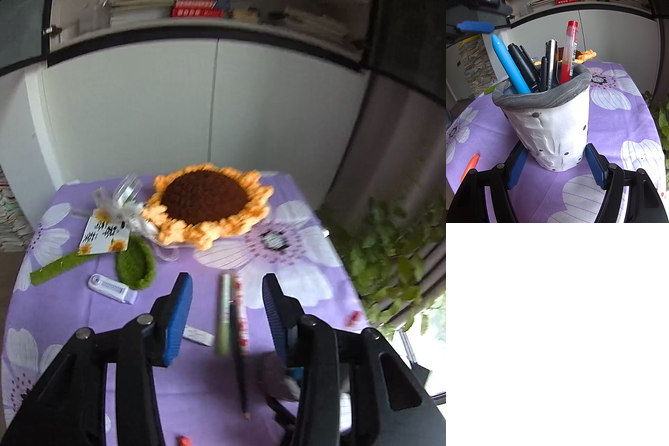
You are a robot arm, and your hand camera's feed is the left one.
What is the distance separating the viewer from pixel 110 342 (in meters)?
0.067

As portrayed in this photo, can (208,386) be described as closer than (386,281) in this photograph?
Yes

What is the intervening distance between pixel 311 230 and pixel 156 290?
285 mm

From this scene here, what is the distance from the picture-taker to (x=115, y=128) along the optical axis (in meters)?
0.534

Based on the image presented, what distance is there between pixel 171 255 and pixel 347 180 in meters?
0.819

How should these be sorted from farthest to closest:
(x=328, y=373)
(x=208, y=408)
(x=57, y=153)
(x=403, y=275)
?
(x=57, y=153)
(x=403, y=275)
(x=208, y=408)
(x=328, y=373)

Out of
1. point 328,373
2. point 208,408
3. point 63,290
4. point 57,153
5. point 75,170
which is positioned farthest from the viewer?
point 75,170

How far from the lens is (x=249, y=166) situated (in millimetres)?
726

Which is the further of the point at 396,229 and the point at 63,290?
the point at 396,229

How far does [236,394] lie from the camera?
18.8cm

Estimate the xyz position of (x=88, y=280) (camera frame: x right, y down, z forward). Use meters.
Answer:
(-0.204, 0.085, 0.270)

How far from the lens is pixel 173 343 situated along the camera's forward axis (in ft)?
0.254

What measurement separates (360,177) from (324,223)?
294 mm

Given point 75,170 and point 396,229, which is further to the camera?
point 75,170

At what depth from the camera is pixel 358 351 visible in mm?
60

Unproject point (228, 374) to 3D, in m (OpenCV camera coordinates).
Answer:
(0.005, 0.176, 0.205)

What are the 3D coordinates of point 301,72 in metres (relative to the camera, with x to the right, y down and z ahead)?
(0.232, -0.455, 0.496)

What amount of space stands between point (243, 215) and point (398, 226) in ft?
1.711

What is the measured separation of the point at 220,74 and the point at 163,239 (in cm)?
47.8

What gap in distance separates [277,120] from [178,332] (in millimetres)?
675

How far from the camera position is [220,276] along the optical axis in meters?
0.303

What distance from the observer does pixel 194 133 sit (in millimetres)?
608

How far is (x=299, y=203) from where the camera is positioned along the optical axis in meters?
0.426
